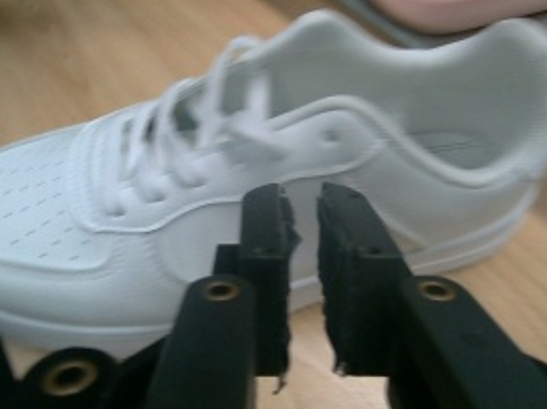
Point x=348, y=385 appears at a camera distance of 8 inches.
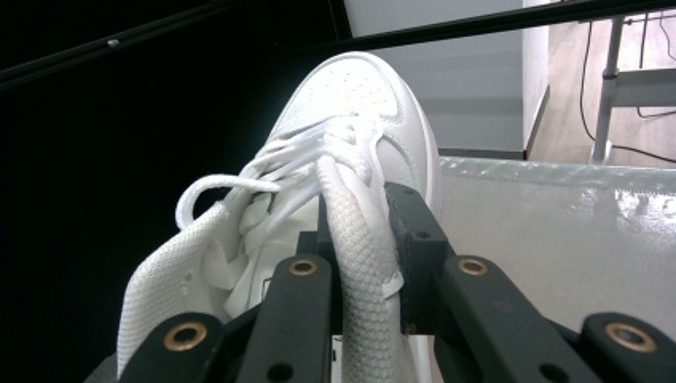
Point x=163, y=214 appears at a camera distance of 45 inches.
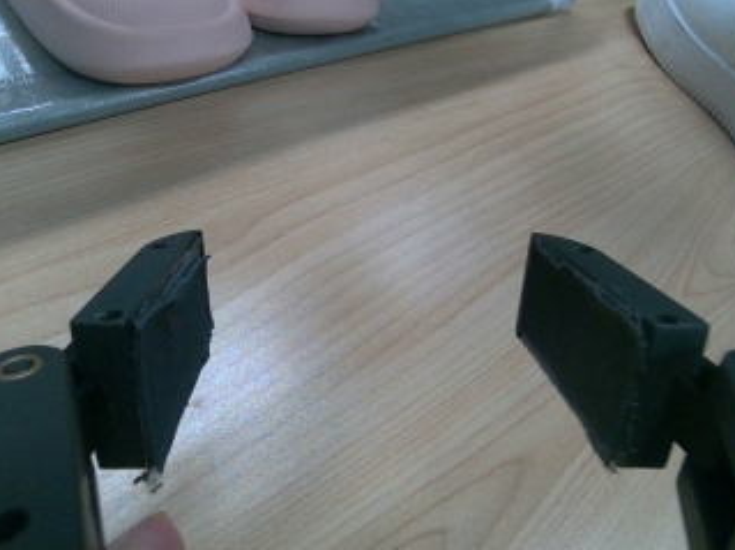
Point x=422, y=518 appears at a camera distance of 6 inches.
